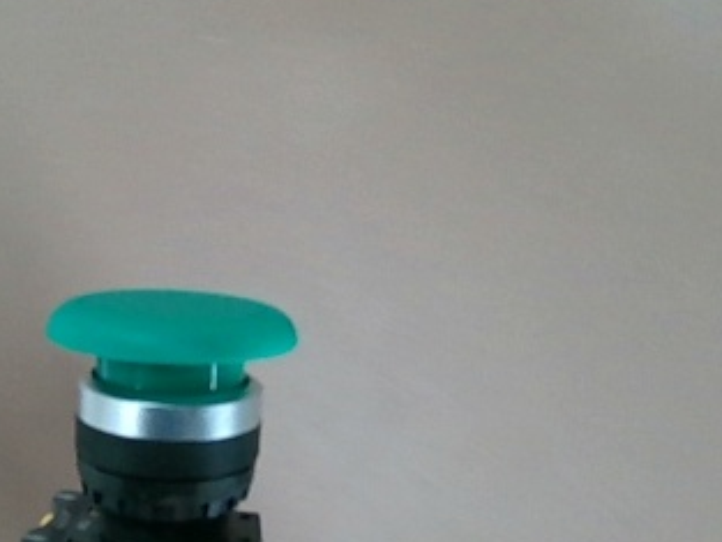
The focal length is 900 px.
distant one of pixel x=393, y=266, the button at x=158, y=510: pixel x=393, y=266
pixel x=559, y=455 z-depth: 36.7 centimetres
pixel x=674, y=515 z-depth: 37.2 centimetres
lens-to-pixel x=720, y=86 distance: 39.7 centimetres
estimated depth of pixel x=635, y=141: 38.8 centimetres
depth of pixel x=524, y=328: 37.1 centimetres
real distance the button at x=158, y=510 to pixel x=674, y=515: 29.6 centimetres
pixel x=441, y=515 to pixel x=635, y=141 dist: 16.9 centimetres
